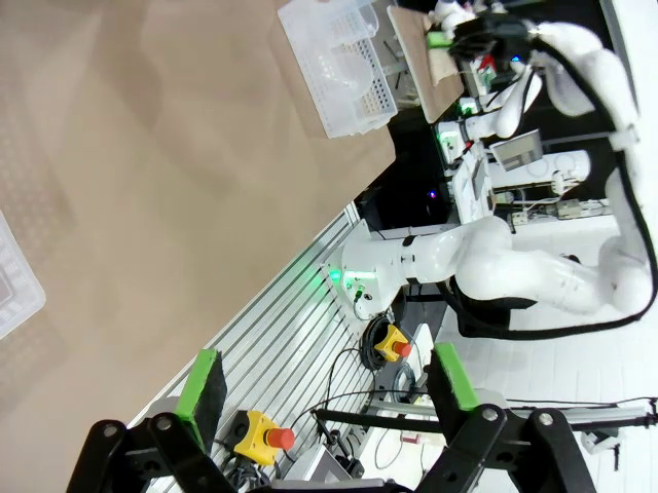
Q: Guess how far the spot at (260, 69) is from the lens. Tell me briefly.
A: About 53.8 cm.
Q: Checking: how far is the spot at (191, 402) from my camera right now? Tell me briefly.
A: Looks like 10.4 cm.
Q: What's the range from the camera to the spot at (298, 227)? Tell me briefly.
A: About 58.0 cm from the camera.
